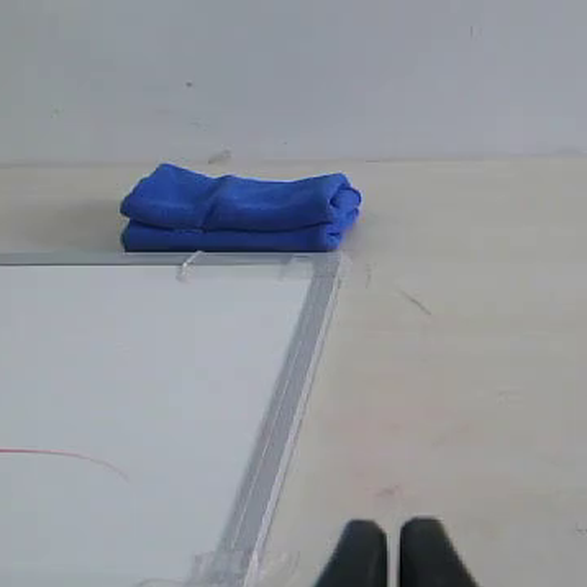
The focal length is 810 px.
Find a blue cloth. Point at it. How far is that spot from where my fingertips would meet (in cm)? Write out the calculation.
Where the fingertips would meet: at (399, 574), depth ≈ 12.0 cm
Blue cloth: at (181, 209), depth ≈ 54.5 cm
Ahead = object depth − fingertip depth = 54.5 − 12.0 = 42.5 cm
Right of the fingertips ≈ -14.8 cm
Down from the fingertips ≈ -13.3 cm
Distance = √(ahead² + right² + down²) = √(42.5² + (-14.8)² + (-13.3)²) = 46.9 cm
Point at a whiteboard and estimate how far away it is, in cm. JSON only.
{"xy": [86, 418], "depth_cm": 42.2}
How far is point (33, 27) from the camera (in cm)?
63.0
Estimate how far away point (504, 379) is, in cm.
43.3
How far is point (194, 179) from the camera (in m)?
0.586
